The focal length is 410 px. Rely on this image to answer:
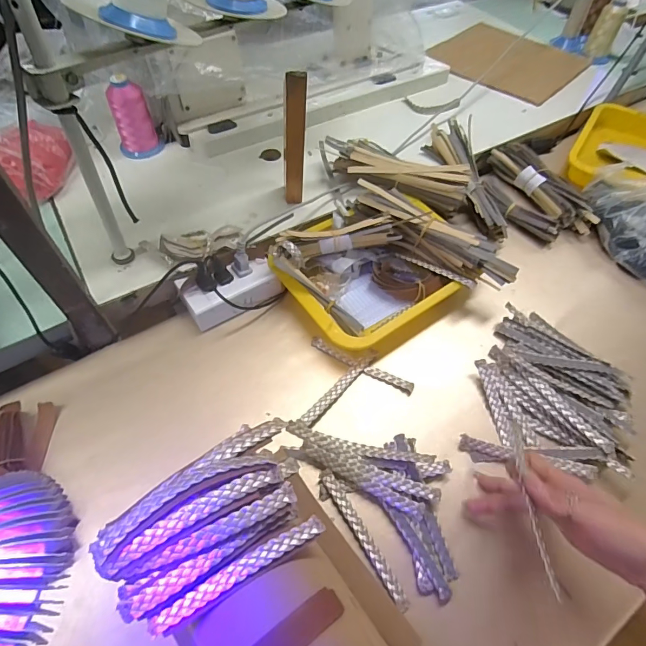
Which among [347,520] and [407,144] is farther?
[407,144]

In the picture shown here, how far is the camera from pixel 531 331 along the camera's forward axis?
1.704ft

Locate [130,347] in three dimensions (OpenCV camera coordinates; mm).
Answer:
(-239, 30, 509)

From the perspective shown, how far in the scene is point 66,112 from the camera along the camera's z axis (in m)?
0.395

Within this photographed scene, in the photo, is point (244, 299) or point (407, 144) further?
point (407, 144)

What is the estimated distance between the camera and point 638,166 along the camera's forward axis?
28.28 inches

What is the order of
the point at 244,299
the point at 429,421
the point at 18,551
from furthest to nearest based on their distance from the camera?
1. the point at 244,299
2. the point at 429,421
3. the point at 18,551

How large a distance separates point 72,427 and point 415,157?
625 mm

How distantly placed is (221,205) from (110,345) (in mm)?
252

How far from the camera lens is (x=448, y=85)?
0.785m

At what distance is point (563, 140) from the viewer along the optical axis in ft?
2.501

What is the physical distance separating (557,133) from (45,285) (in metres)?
0.841

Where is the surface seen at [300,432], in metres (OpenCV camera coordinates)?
(-0.024, 0.118, 0.450)

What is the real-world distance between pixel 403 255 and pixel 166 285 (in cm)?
32.1

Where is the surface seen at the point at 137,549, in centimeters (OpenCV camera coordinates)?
(-12.1, 14.8, 27.0)

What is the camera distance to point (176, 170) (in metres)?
0.647

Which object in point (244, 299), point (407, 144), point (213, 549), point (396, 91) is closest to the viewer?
point (213, 549)

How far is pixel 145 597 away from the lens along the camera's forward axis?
271 mm

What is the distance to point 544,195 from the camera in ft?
2.131

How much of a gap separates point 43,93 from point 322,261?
1.116 feet

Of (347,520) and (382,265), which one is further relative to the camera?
(382,265)

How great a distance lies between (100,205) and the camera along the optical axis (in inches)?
18.58

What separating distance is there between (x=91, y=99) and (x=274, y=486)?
28.07 inches
